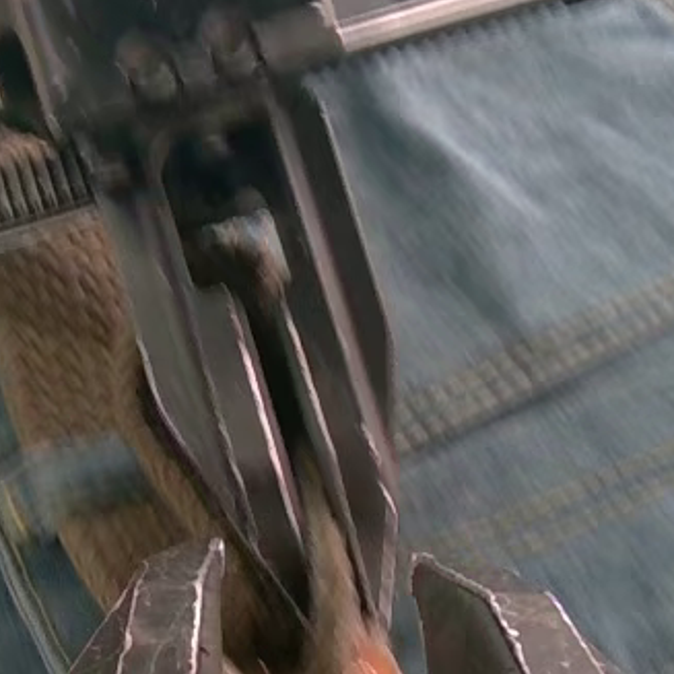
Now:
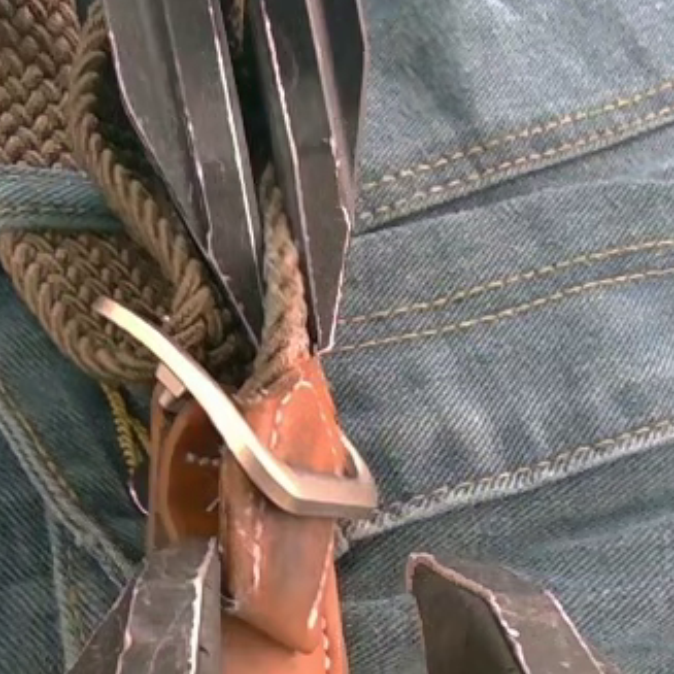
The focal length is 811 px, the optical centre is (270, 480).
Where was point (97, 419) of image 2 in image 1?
out of view
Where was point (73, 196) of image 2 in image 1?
[127, 474]
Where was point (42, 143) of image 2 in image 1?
[96, 420]
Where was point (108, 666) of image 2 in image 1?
on the gripper
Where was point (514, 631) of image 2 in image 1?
on the gripper
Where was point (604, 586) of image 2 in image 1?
out of view
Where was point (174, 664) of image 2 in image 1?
on the gripper
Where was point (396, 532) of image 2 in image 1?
out of view
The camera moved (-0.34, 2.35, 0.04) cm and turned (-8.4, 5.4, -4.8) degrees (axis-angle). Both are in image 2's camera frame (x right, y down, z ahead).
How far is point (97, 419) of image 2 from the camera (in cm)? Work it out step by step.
In image 1: out of view, so can't triangulate
Depth by eye: about 13.8 cm
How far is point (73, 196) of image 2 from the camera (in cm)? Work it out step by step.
In image 1: (127, 474)
Lens distortion: small
With the camera's turn undone = (127, 474) rotated by (8.4, -5.4, 4.8) degrees = (50, 337)
Parallax in y = 337 - 196 = 141 px
Pixels from centre = 337 - 480 = -143 px
Depth = (focal length * move down - pixels from centre * move ahead) / parallax = (811 * 2.35 - (-143) * 0.04) / 141 = (1905.85 - (-5.72)) / 141 = 1911.57 / 141 = 13.6 cm
